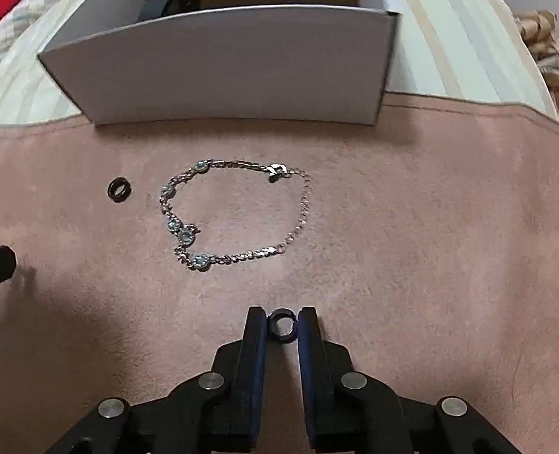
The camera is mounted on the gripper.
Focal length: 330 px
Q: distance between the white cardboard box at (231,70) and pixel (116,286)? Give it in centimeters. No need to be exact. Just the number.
12

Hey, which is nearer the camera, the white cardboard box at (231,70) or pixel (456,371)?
pixel (456,371)

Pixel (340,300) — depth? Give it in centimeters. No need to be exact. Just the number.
13

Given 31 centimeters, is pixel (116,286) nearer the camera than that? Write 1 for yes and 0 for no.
1

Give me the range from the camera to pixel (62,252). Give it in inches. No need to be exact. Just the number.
6

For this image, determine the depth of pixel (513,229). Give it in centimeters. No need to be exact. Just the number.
14

